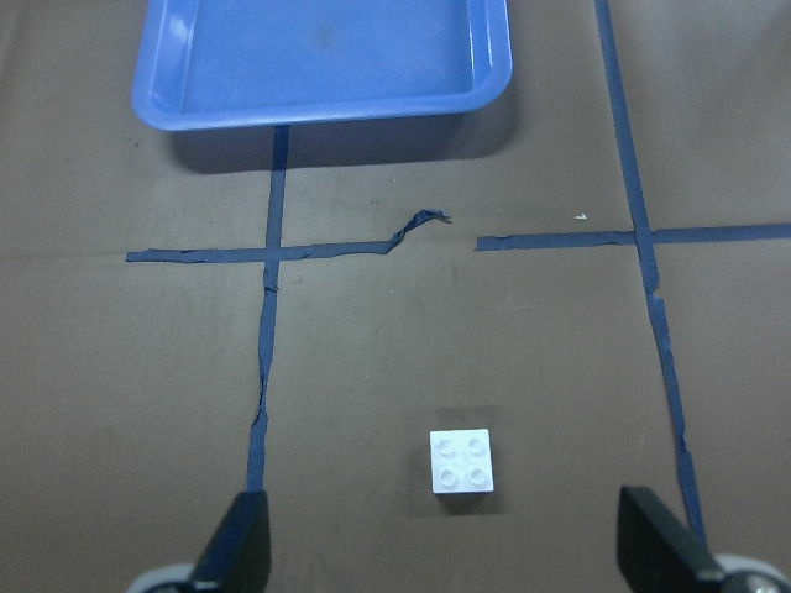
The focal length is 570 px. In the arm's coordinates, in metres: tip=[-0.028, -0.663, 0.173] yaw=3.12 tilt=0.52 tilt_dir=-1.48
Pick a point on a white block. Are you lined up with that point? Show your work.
White block: at (460, 451)
Spot straight below the gripper: (444, 523)
Gap right in the picture ≈ 0.011 m
Gap up in the picture ≈ 0.034 m
Picture right, in the arm's axes = (cos(yaw), sin(yaw)) = (cos(3.12), sin(3.12)) = (-1.000, 0.022)
Picture up, in the arm's axes = (-sin(yaw), cos(yaw)) = (-0.022, -1.000)
Move = gap right × picture right + gap up × picture up = 0.011 × (-1.000, 0.022) + 0.034 × (-0.022, -1.000) = (-0.012, -0.034) m
Goal = tip + move = (-0.028, -0.663) + (-0.012, -0.034) = (-0.040, -0.697) m
Distance to move = √((-0.012)² + (-0.034)²) = 0.036 m
Lined up (within 0.02 m)? 0.036 ≥ 0.02, so no
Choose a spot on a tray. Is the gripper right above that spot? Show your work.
Tray: at (224, 62)
Spot straight below the gripper: (444, 523)
Gap right in the picture ≈ -0.150 m
Gap up in the picture ≈ 0.332 m
Picture right, in the arm's axes = (cos(yaw), sin(yaw)) = (cos(3.12), sin(3.12)) = (-1.000, 0.022)
Picture up, in the arm's axes = (-sin(yaw), cos(yaw)) = (-0.022, -1.000)
Move = gap right × picture right + gap up × picture up = -0.150 × (-1.000, 0.022) + 0.332 × (-0.022, -1.000) = (0.143, -0.335) m
Goal = tip + move = (-0.028, -0.663) + (0.143, -0.335) = (0.115, -0.998) m
Distance to move = √(0.143² + (-0.335)²) = 0.364 m
Lined up (within 0.02 m)? 0.364 ≥ 0.02, so no
